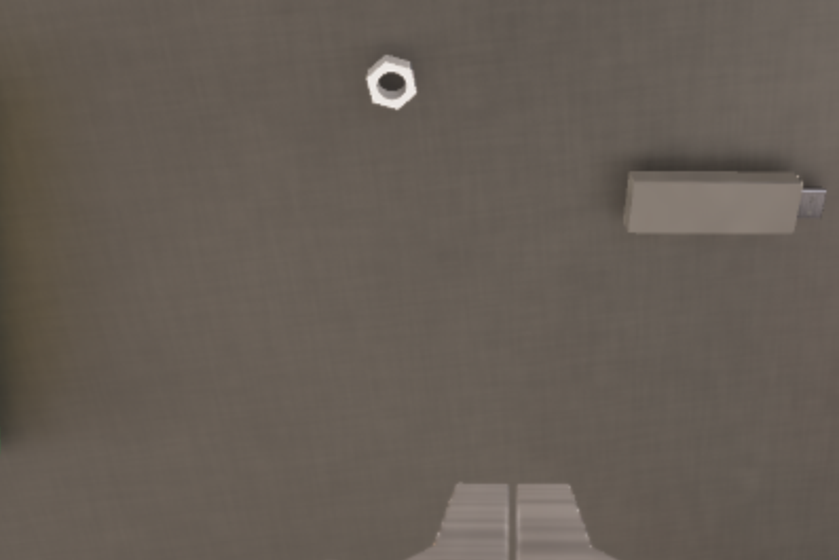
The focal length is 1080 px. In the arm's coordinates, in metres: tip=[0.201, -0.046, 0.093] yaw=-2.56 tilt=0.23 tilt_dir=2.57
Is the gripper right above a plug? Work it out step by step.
Plug: pixel (719, 201)
Spot straight below the gripper: (465, 156)
Gap right in the image ≈ 0.059 m
Gap up in the image ≈ -0.012 m
Image right, in the arm's axes = (cos(yaw), sin(yaw)) = (cos(-2.56), sin(-2.56)) = (-0.836, -0.549)
Image up, in the arm's axes = (-sin(yaw), cos(yaw)) = (0.549, -0.836)
Move = gap right * image right + gap up * image up = 0.059 * (-0.836, -0.549) + (-0.012) * (0.549, -0.836) = (-0.056, -0.022) m
Target = tip + move = (0.201, -0.046) + (-0.056, -0.022) = (0.145, -0.068) m
Distance to move = sqrt((-0.056)^2 + (-0.022)^2) = 0.060 m
Lined up (within 0.02 m)? 0.060 >= 0.02, so no
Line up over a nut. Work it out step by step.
Nut: pixel (392, 96)
Spot straight below the gripper: (465, 156)
Gap right in the image ≈ -0.016 m
Gap up in the image ≈ 0.017 m
Image right, in the arm's axes = (cos(yaw), sin(yaw)) = (cos(-2.56), sin(-2.56)) = (-0.836, -0.549)
Image up, in the arm's axes = (-sin(yaw), cos(yaw)) = (0.549, -0.836)
Move = gap right * image right + gap up * image up = -0.016 * (-0.836, -0.549) + 0.017 * (0.549, -0.836) = (0.023, -0.005) m
Target = tip + move = (0.201, -0.046) + (0.023, -0.005) = (0.224, -0.051) m
Distance to move = sqrt(0.023^2 + (-0.005)^2) = 0.024 m
Already lined up (within 0.02 m)? 0.024 >= 0.02, so no
